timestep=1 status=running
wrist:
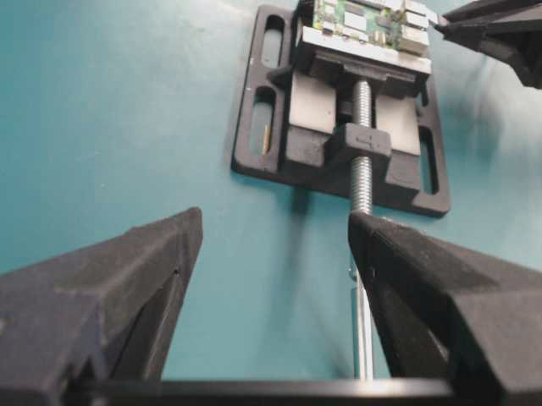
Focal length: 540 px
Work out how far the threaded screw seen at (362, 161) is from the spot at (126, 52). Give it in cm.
~20.4 centimetres
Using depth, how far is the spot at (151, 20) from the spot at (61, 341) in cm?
~40.0 centimetres
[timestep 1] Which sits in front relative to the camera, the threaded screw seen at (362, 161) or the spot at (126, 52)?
The threaded screw seen at (362, 161)
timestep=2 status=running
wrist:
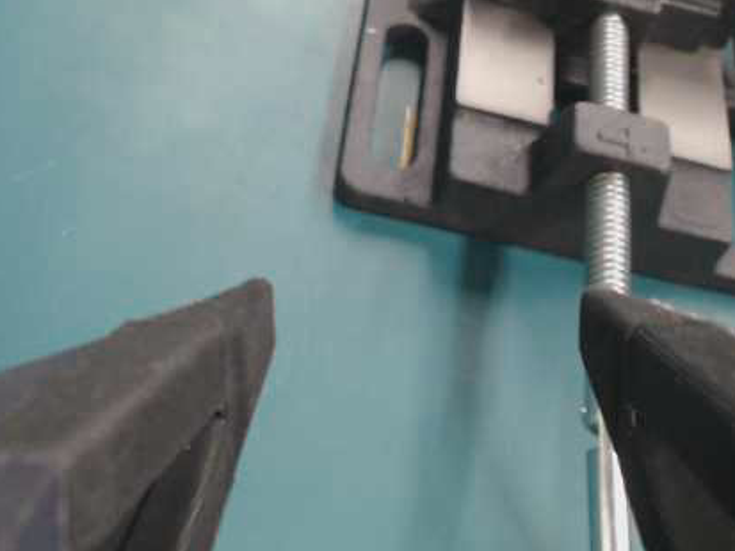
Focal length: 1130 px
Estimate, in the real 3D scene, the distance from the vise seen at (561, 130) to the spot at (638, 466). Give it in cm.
~22.9 centimetres
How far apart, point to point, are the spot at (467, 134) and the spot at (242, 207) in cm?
~7.7 centimetres
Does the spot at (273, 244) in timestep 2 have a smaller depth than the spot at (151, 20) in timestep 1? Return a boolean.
True
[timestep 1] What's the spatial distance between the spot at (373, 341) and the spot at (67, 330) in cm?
~26.9 centimetres
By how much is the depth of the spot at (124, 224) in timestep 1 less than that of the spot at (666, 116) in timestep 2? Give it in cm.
6.2 centimetres
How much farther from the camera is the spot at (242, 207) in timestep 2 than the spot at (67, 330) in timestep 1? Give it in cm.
27.8 centimetres
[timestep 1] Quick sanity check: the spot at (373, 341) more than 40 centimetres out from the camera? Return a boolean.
False
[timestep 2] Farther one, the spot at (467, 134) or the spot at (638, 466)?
The spot at (467, 134)
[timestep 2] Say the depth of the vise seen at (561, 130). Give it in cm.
~35.6 centimetres
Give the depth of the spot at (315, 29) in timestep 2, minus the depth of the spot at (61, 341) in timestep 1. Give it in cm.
33.2 centimetres
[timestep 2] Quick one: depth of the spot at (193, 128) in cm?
~38.2 centimetres
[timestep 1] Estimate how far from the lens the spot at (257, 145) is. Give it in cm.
~39.8 centimetres
